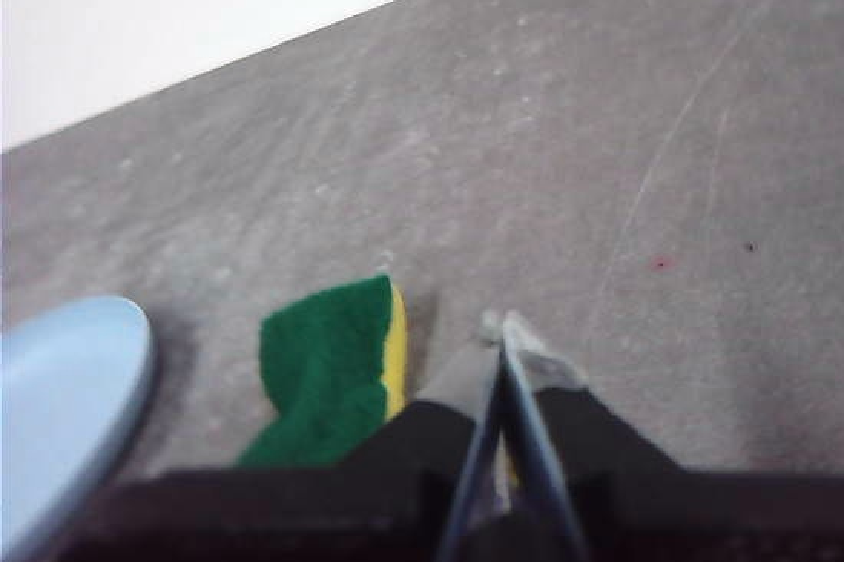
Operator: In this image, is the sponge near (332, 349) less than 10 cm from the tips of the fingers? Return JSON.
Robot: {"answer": false}
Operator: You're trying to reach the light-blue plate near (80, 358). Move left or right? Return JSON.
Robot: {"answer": "left"}
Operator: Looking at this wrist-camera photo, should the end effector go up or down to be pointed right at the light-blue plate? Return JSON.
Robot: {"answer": "down"}
